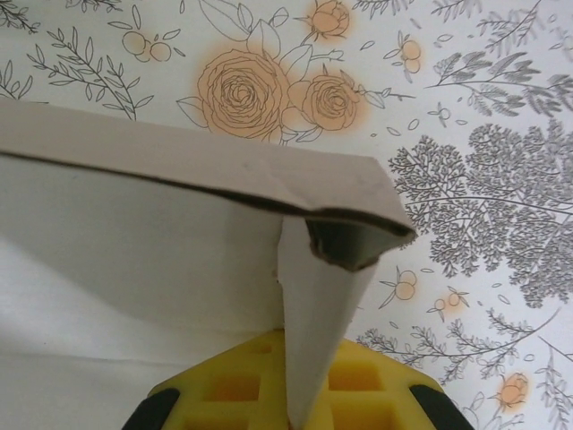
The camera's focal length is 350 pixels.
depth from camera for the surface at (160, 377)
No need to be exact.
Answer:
Seen from the camera, the surface at (160, 377) lies at a depth of 14 centimetres.
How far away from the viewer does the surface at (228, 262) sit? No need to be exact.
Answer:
In camera coordinates, the surface at (228, 262) has a depth of 11 centimetres.
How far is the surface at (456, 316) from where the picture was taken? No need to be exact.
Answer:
The range from the camera to the surface at (456, 316) is 18 centimetres.
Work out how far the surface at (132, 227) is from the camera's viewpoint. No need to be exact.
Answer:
The depth at the surface at (132, 227) is 11 centimetres.
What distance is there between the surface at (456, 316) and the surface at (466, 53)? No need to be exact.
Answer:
The estimated distance from the surface at (466, 53) to the surface at (456, 316) is 14 centimetres.
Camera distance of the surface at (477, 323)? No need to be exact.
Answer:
The estimated depth of the surface at (477, 323) from the camera is 19 centimetres.
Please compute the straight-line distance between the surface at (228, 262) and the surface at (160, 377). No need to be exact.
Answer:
The actual distance between the surface at (228, 262) and the surface at (160, 377) is close to 7 centimetres.
